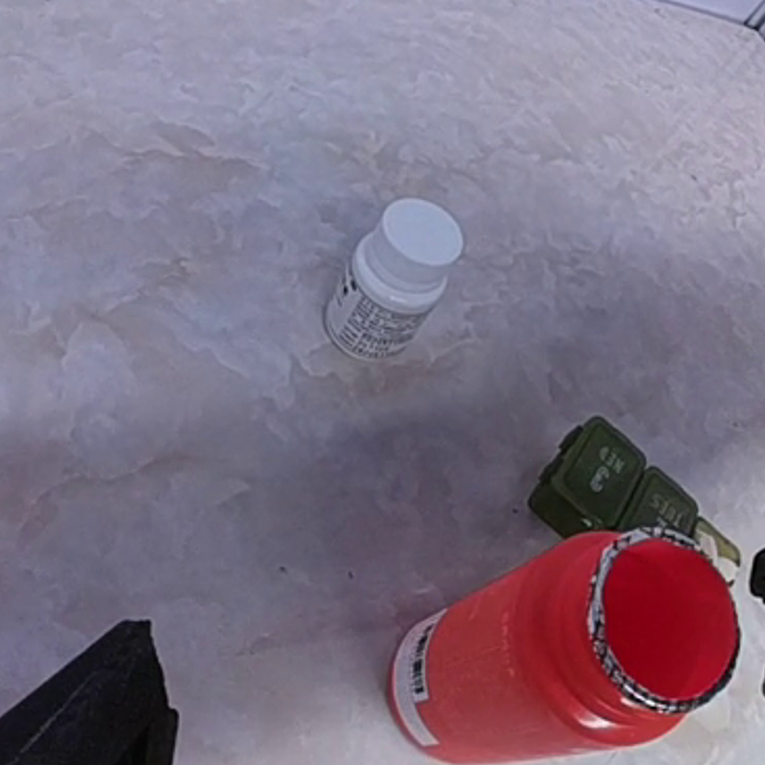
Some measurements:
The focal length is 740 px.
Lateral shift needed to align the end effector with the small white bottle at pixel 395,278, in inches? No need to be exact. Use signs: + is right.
-1
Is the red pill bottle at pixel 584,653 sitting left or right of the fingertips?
right
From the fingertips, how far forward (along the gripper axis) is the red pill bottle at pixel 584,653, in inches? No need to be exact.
1
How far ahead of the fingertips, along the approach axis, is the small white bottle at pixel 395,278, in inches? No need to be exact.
6
